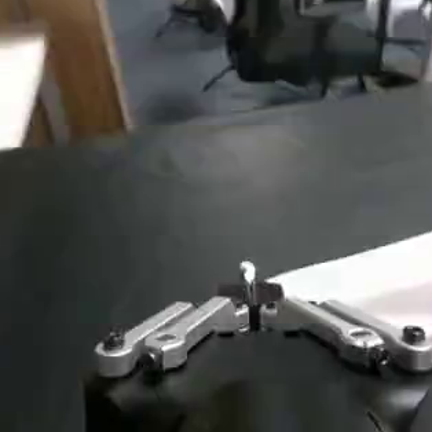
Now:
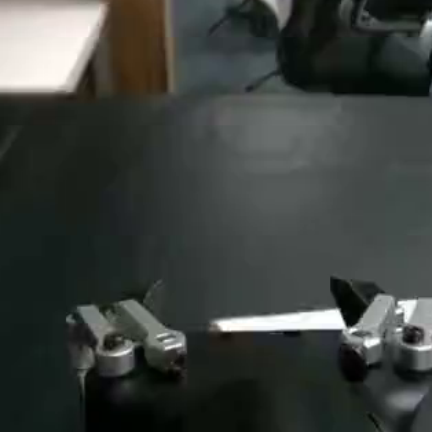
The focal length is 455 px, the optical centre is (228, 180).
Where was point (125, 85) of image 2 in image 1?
[79, 114]
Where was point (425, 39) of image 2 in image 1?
[370, 10]
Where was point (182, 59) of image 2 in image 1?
[134, 68]
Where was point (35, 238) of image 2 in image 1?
[5, 322]
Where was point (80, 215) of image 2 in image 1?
[48, 286]
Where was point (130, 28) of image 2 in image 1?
[73, 56]
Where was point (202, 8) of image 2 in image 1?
[147, 12]
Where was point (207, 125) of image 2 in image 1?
[164, 161]
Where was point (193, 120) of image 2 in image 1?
[149, 157]
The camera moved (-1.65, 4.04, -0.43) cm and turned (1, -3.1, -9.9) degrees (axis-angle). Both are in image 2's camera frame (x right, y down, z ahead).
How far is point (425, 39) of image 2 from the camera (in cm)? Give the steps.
Match in image 1: (370, 10)
Lens distortion: small
Corrected for the turn = (370, 10) rotated by (-1, 3.1, 9.9) degrees = (424, 45)
Shift in y = 45 − 39 = 6 px, too small to triangulate
Depth ≈ 305.6 cm
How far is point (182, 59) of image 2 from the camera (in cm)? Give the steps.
Match in image 1: (134, 68)
Lens distortion: small
Corrected for the turn = (134, 68) rotated by (-1, 3.1, 9.9) degrees = (179, 65)
Shift in y = 65 − 59 = 6 px, too small to triangulate
Depth ≈ 297.1 cm
